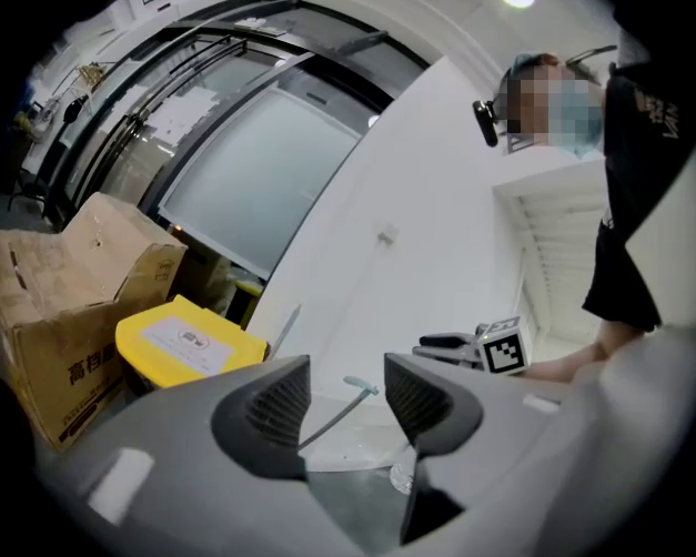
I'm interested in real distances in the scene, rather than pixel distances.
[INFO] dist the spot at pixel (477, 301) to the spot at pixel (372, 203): 115.7 cm.
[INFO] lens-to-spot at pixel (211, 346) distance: 35.0 cm.
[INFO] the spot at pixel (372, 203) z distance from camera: 75.2 cm.
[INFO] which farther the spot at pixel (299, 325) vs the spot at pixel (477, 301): The spot at pixel (477, 301).
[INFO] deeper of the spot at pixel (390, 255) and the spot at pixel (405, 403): The spot at pixel (390, 255).
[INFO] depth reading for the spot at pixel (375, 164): 73.9 cm.
